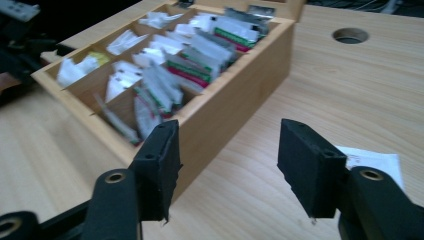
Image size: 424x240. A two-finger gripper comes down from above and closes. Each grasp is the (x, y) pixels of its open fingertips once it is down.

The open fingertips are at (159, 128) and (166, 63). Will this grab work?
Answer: No

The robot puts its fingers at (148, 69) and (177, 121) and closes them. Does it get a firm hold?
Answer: Yes

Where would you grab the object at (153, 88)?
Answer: [[140, 72], [192, 113]]

